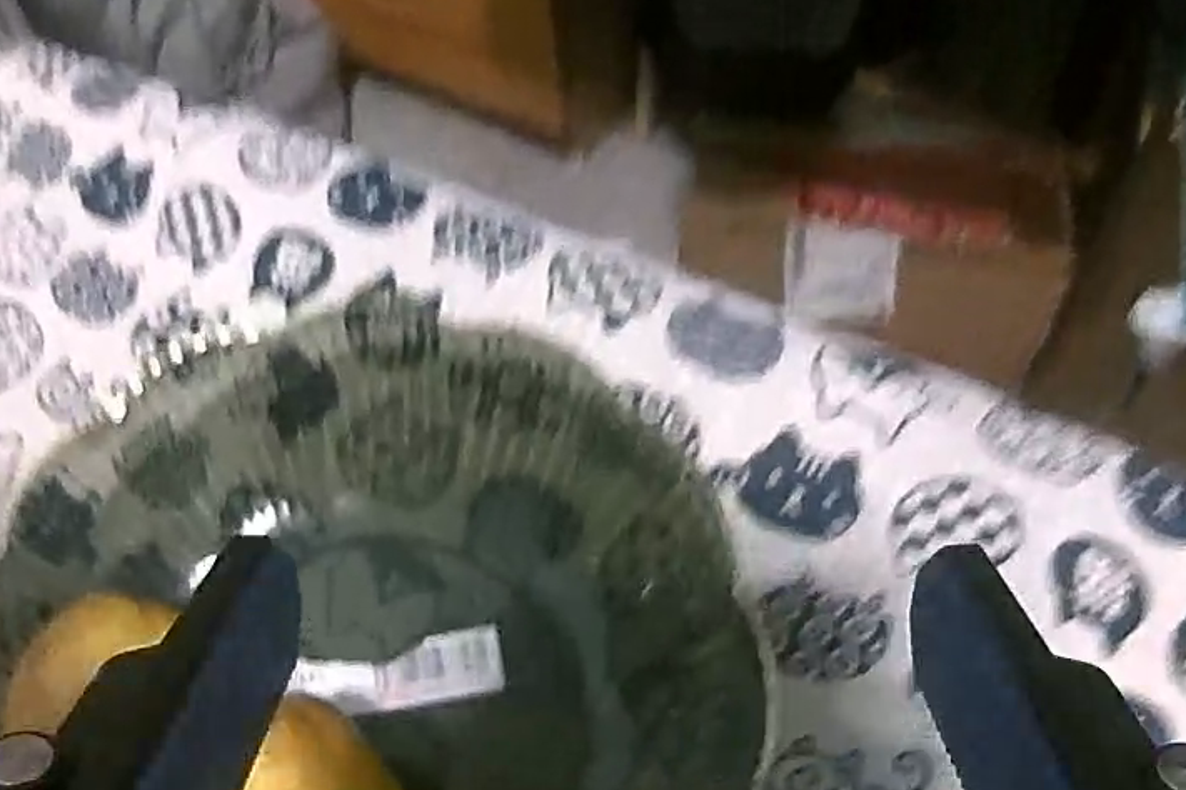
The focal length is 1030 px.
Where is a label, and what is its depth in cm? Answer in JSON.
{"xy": [843, 275], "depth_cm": 65.9}
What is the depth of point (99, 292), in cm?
38.4
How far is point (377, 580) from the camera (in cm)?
32.0
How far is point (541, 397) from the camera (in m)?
0.340
